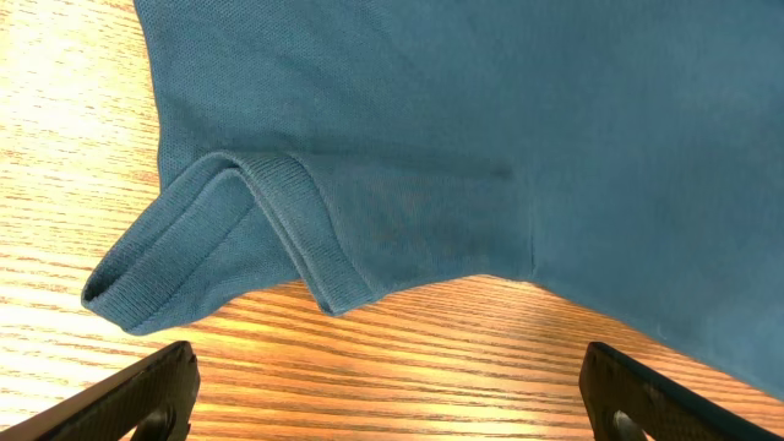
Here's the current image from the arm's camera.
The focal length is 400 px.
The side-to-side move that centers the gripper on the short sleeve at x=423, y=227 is 0.6 inches to the right.
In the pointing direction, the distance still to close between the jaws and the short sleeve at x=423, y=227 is 3.9 inches.
